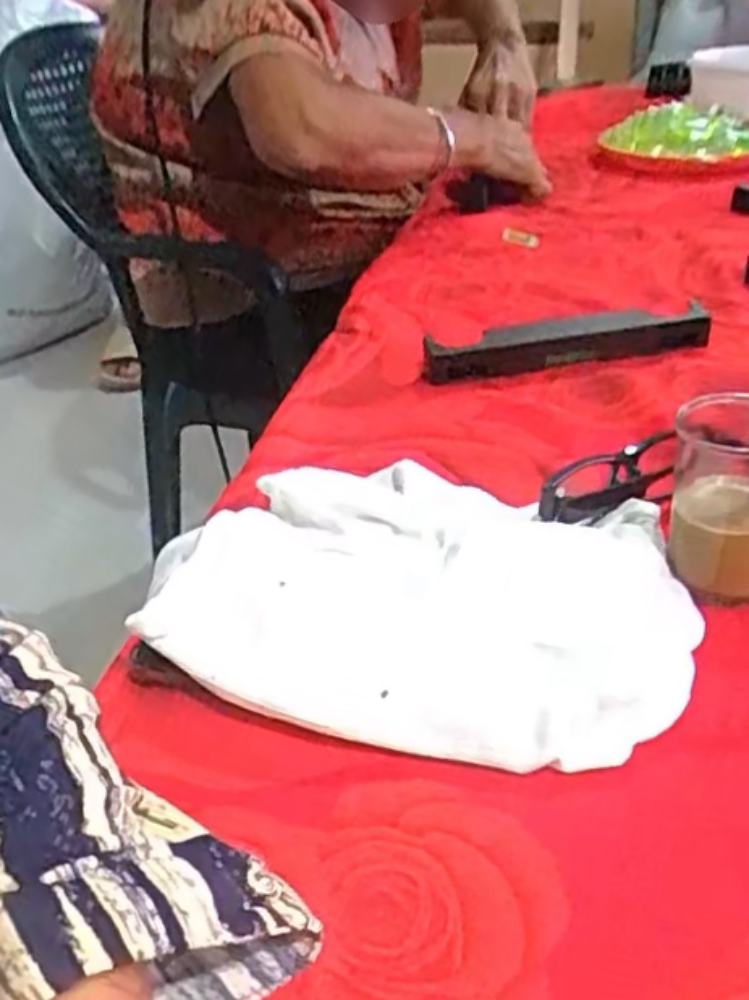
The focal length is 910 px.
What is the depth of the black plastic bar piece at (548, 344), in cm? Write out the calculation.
Edges: (423, 362), (711, 321)
True size ≈ 20.1 cm
Size in the image = √((711 − 423)² + (362 − 321)²) = 291 px
Depth = focal length × true size / size in the image = 910 × 20.1 / 291 = 62.9 cm
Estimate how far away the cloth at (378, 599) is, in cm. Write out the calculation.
Edges: (154, 562), (693, 661)
True size ≈ 24.0 cm
Size in the image = √((693 − 154)² + (661 − 562)²) = 548 px
Depth = focal length × true size / size in the image = 910 × 24.0 / 548 = 39.9 cm
